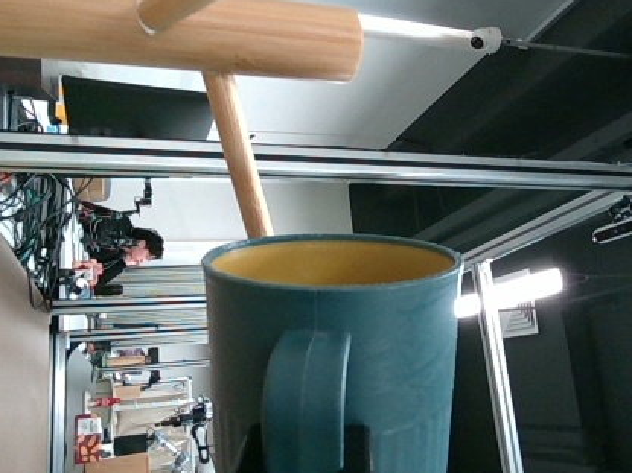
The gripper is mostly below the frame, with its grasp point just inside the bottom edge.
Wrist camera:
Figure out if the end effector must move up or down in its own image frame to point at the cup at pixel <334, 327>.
up
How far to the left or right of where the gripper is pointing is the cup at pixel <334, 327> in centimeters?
right 0.8 cm
